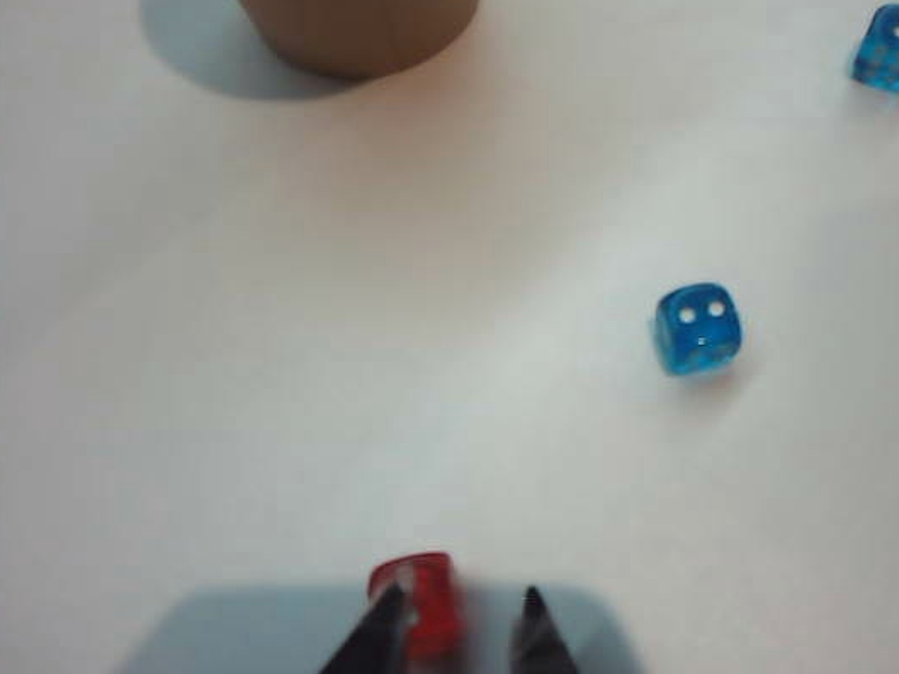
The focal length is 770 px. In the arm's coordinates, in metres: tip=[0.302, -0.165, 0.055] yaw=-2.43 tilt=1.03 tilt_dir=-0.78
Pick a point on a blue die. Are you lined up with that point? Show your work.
Blue die: pixel (893, 44)
Where the gripper would land, going straight down: (493, 641)
Error right in the image ≈ 0.075 m
Error up in the image ≈ 0.104 m
Image right, in the arm's axes = (cos(yaw), sin(yaw)) = (cos(-2.43), sin(-2.43)) = (-0.757, -0.653)
Image up, in the arm's axes = (-sin(yaw), cos(yaw)) = (0.653, -0.757)
Move = error right * image right + error up * image up = 0.075 * (-0.757, -0.653) + 0.104 * (0.653, -0.757) = (0.011, -0.128) m
Goal = tip + move = (0.302, -0.165) + (0.011, -0.128) = (0.313, -0.293) m
Distance to move = sqrt(0.011^2 + (-0.128)^2) = 0.128 m
Lined up (within 0.02 m)? 0.128 >= 0.02, so no
